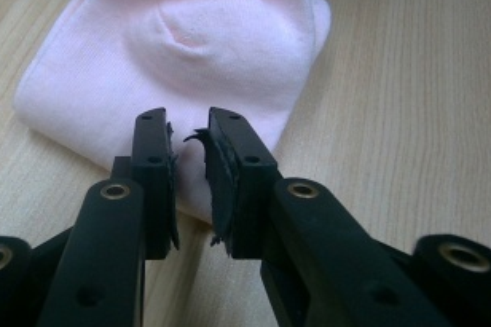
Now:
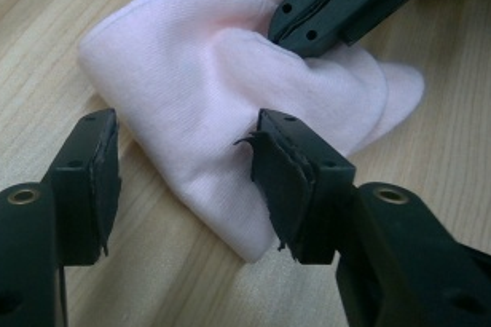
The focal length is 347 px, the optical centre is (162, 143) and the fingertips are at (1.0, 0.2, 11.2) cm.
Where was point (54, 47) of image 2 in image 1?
out of view
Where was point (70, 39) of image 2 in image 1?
[11, 72]
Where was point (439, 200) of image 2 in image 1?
[376, 159]
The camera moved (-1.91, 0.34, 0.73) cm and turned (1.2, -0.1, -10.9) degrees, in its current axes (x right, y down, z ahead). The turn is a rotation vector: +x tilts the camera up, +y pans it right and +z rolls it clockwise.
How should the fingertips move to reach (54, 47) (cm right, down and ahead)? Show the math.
In image 1: out of view, so can't triangulate
Estimated depth ≈ 12.9 cm
Right of the camera = (x - centre x) × depth / focal length = (54 - 162) × 12.9 / 347 = -4.0 cm
Down from the camera = (y - centre y) × depth / focal length = (47 - 143) × 12.9 / 347 = -3.6 cm
Offset = (right, down, depth) - fingertips = (-4.0, -3.6, 12.9) - (1.0, 0.2, 11.2) = (-5.0, -3.8, 1.7) cm
Between the fingers? no
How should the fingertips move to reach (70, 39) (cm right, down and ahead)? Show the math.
In image 1: (11, 72)
Lens distortion: small
With the camera's turn undone = (11, 72) rotated by (-1.2, 0.1, 10.9) degrees = (28, 53)
Shift in x = 28 - 70 = -42 px
Pixels from centre = 28 - 162 = -134 px
Depth = (focal length × move right - pixels from centre × move ahead) / shift = (347 × (-1.91) - (-134) × 0.73) / (-42) = (-662.77 - (-97.82)) / (-42) = -564.95 / (-42) = 13.5 cm
Right of the camera = (x - centre x) × depth / focal length = (70 - 162) × 13.5 / 347 = -3.6 cm
Down from the camera = (y - centre y) × depth / focal length = (39 - 143) × 13.5 / 347 = -4.0 cm
Offset = (right, down, depth) - fingertips = (-3.6, -4.0, 13.5) - (1.0, 0.2, 11.2) = (-4.6, -4.2, 2.3) cm
Between the fingers? no
